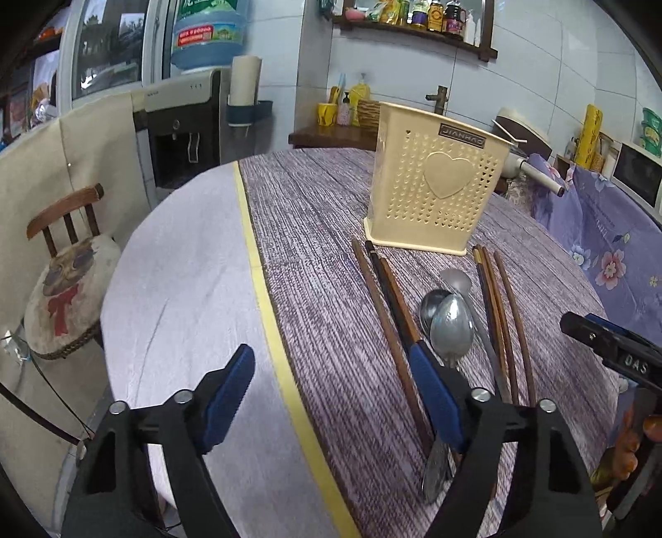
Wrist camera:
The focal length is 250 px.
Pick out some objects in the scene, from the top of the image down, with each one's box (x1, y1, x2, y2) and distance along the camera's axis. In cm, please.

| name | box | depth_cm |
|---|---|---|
| paper towel roll | [228, 55, 262, 106] | 51.2 |
| yellow soap bottle | [349, 73, 370, 126] | 92.0 |
| beige plastic basket | [364, 102, 510, 255] | 22.2 |
| yellow cup | [317, 103, 338, 126] | 93.2 |
| wooden chopstick | [473, 245, 508, 377] | 20.1 |
| wooden chopstick | [482, 246, 519, 405] | 16.4 |
| wooden chopstick | [494, 250, 537, 406] | 14.9 |
| wooden chopstick | [380, 257, 422, 343] | 19.2 |
| metal spoon | [440, 268, 511, 403] | 24.3 |
| metal spoon | [418, 288, 451, 338] | 19.4 |
| metal spoon | [429, 293, 474, 368] | 18.0 |

